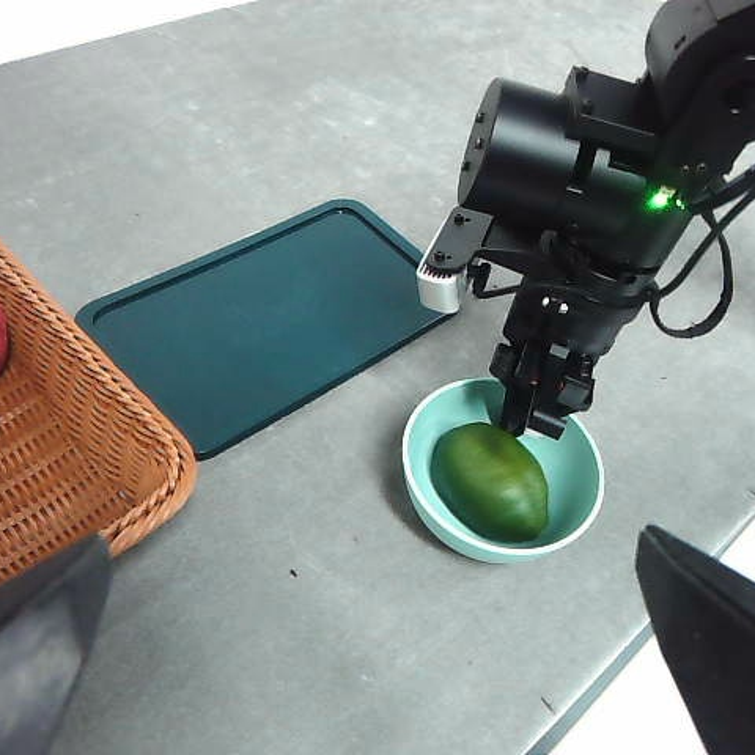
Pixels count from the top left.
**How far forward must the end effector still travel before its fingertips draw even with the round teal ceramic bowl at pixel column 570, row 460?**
301 millimetres.

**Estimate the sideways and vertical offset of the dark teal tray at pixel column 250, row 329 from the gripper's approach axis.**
Left by 95 millimetres, down by 81 millimetres.

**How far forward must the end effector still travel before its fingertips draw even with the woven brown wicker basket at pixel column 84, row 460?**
291 millimetres.

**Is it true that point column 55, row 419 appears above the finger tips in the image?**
Yes.

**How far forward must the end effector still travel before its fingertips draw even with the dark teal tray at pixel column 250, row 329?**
406 millimetres.

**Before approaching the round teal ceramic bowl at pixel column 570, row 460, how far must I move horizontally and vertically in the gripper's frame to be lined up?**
Right by 121 millimetres, down by 136 millimetres.

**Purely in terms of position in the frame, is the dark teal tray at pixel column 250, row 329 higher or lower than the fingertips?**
Higher.

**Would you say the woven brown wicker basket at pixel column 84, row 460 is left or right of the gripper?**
Left.

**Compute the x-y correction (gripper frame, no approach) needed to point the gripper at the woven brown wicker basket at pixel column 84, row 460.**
Left by 182 millimetres, down by 131 millimetres.

